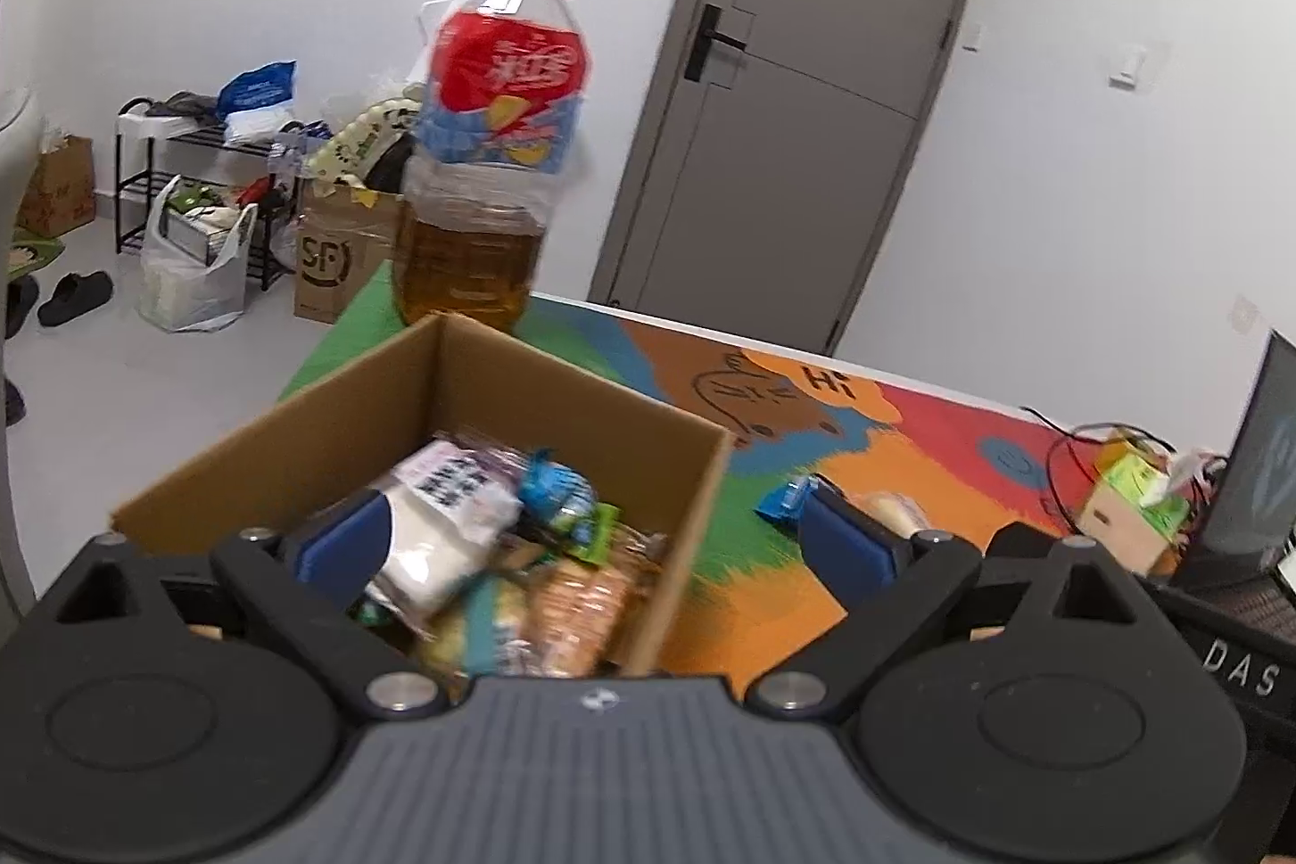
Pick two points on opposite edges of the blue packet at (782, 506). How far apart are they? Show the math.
Physical span ≈ 3.5 cm
Edges: (773, 525), (797, 475)
Apparent span = sqrt((797 - 773)^2 + (525 - 475)^2) = 55 px
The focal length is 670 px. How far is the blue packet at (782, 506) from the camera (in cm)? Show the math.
Depth = focal length * physical span / apparent span = 670 * 3.5 / 55 = 42.6 cm
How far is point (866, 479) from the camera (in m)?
0.48
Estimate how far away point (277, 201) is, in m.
1.79
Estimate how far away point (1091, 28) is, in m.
1.10
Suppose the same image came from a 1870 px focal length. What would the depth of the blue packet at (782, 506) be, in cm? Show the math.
Depth = focal length * physical span / apparent span = 1870 * 3.5 / 55 = 119.0 cm
